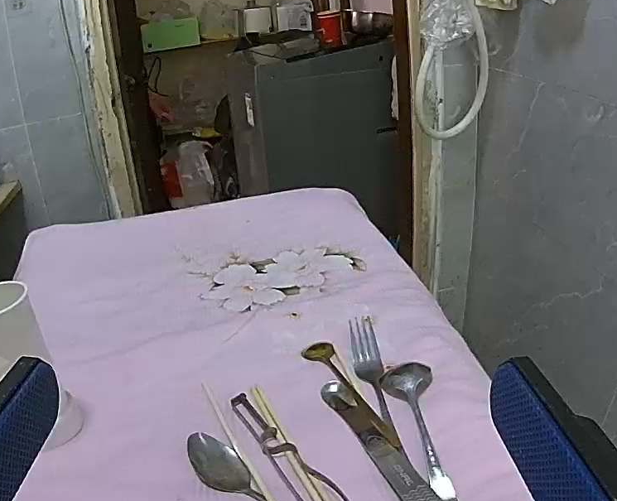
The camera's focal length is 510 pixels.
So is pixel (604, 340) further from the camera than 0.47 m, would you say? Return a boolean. true
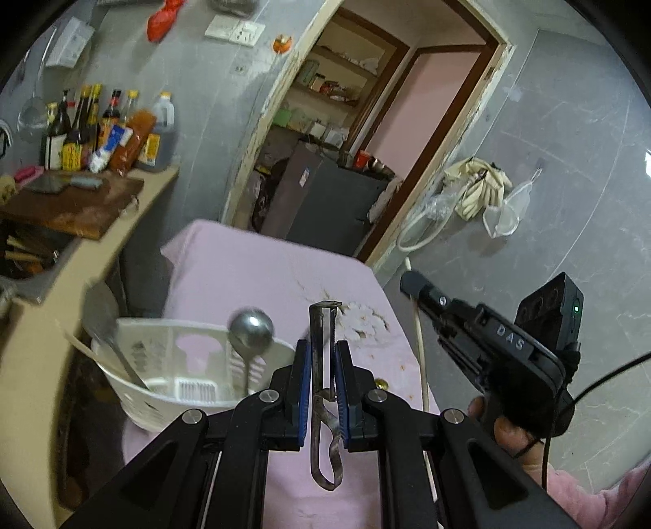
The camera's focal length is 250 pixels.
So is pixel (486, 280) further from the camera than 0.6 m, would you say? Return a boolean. true
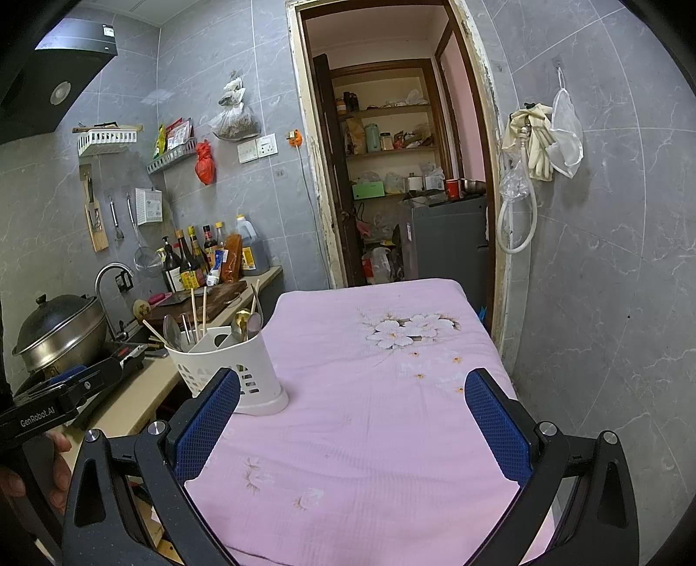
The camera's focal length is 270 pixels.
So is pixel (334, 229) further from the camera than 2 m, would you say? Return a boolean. false
